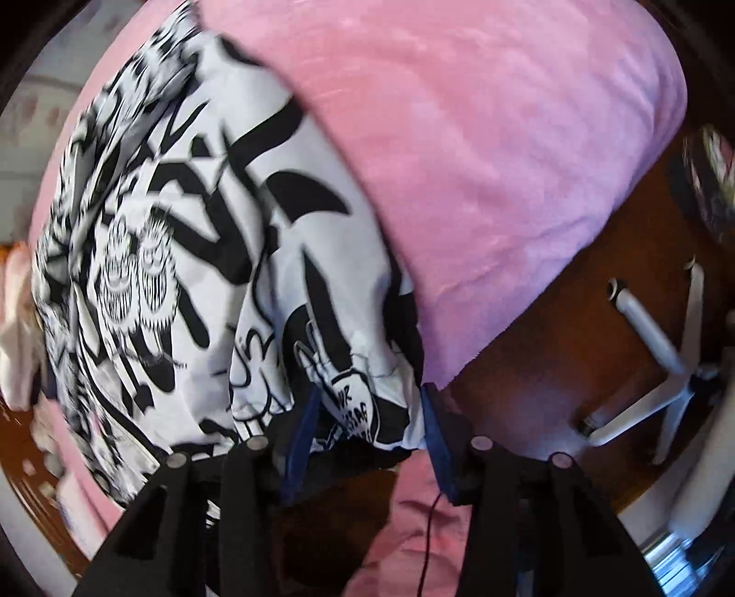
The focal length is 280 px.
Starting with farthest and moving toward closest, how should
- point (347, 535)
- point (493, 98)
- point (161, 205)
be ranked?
1. point (347, 535)
2. point (161, 205)
3. point (493, 98)

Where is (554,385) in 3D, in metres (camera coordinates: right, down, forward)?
(0.517, 0.194, 0.653)

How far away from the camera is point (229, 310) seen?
13.2 cm

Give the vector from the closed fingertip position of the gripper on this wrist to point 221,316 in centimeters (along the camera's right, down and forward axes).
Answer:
(-7.8, -3.6, 0.4)

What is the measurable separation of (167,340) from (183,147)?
125mm

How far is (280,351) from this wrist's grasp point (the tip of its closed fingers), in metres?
0.047

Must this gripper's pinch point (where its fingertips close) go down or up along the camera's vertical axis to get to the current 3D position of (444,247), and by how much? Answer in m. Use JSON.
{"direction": "up", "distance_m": 0.070}

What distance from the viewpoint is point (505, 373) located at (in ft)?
2.247

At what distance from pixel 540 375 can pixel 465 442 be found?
0.740 metres

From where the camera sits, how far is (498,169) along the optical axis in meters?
0.124

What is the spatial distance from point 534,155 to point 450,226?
69 millimetres

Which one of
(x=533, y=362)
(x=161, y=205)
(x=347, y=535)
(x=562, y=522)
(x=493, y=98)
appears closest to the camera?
(x=562, y=522)

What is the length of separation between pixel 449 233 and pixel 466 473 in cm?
10.6

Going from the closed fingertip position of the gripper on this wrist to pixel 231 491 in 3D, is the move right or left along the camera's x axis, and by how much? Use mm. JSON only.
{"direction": "left", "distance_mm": 36}

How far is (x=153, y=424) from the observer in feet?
0.556

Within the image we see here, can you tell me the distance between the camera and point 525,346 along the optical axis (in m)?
0.665

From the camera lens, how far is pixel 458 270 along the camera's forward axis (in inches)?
5.20

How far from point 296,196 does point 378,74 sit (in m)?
0.087

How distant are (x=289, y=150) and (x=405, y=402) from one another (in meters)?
0.126

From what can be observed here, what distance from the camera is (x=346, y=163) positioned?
0.129m

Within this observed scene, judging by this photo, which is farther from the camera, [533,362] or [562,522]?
[533,362]

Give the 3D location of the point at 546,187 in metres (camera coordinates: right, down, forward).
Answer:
(0.096, -0.069, 0.120)

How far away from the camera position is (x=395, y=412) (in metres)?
0.117

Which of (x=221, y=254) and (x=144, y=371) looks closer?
(x=221, y=254)

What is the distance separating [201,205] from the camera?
130 millimetres

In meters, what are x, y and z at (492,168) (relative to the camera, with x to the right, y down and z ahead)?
(0.065, -0.077, 0.124)
